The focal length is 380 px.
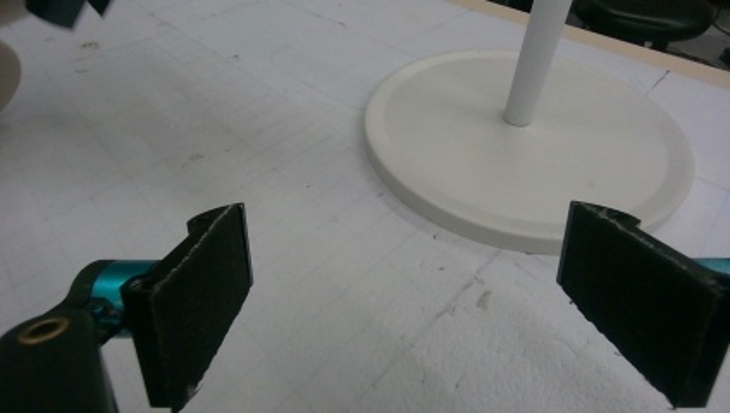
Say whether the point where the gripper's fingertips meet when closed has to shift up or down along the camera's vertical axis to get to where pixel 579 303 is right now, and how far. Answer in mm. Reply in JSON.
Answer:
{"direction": "down", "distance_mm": 18}

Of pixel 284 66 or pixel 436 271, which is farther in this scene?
pixel 284 66

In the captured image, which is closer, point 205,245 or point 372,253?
point 205,245

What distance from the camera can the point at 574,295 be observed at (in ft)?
0.315

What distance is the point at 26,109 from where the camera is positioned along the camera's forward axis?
291 mm

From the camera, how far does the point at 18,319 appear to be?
0.171 meters

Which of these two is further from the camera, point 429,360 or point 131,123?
point 131,123

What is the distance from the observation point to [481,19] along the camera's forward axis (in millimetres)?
394

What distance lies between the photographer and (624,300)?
0.079m

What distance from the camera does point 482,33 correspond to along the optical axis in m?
0.369

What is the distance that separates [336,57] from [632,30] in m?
0.925

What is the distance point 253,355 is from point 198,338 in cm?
9.5

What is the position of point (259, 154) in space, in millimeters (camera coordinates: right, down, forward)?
(-70, -34, 248)

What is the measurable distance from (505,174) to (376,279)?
9.7cm

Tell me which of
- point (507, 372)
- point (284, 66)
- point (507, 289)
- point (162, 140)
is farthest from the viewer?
point (284, 66)

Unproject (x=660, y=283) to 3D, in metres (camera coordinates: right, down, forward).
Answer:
(0.055, 0.014, 0.070)

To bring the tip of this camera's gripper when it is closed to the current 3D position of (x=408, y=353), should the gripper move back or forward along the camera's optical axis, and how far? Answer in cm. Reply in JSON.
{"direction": "forward", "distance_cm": 4.4}

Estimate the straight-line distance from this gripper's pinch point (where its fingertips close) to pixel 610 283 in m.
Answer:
0.056

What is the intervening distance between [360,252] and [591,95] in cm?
20.7

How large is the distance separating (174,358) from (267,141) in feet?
0.681

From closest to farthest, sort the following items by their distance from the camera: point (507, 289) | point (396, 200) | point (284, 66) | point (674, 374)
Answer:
point (674, 374)
point (507, 289)
point (396, 200)
point (284, 66)

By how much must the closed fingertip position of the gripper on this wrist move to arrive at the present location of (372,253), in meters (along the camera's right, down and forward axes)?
(-0.005, 0.018, 0.079)

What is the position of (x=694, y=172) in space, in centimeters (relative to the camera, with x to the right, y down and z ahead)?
(18.4, -1.9, 20.7)

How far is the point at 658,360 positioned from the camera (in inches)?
2.80

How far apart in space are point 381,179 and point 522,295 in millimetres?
101

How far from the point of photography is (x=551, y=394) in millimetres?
144

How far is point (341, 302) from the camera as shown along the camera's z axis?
0.568 ft
